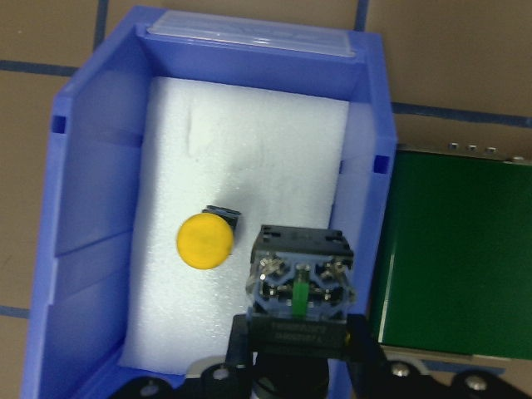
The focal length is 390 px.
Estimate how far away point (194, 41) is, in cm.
29.2
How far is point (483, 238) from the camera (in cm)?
28.7
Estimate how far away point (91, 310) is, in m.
0.29
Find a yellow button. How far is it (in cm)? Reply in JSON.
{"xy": [204, 241], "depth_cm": 25.6}
